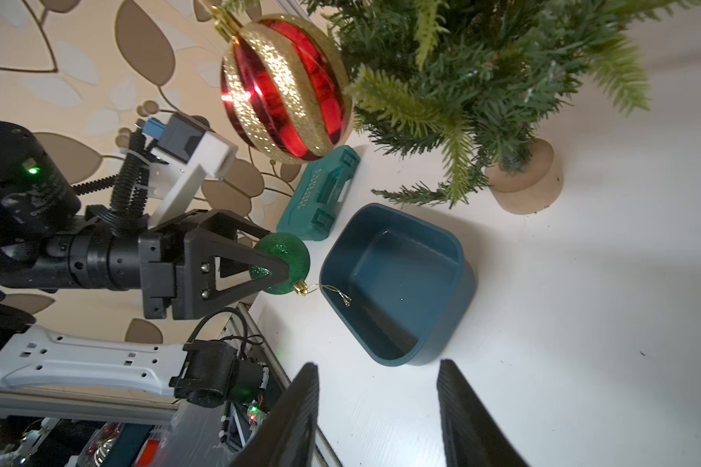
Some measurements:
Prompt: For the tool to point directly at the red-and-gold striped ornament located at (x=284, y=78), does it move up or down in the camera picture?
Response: Up

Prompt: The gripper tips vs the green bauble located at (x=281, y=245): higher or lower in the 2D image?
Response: Lower

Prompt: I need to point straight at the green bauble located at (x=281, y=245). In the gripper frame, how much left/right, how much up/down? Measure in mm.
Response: 92 millimeters to the left; 45 millimeters down

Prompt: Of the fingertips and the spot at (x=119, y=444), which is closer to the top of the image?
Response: The fingertips

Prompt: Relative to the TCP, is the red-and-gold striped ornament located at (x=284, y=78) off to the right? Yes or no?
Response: No

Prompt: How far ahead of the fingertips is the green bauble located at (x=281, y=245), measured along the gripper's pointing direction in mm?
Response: Around 170 millimeters

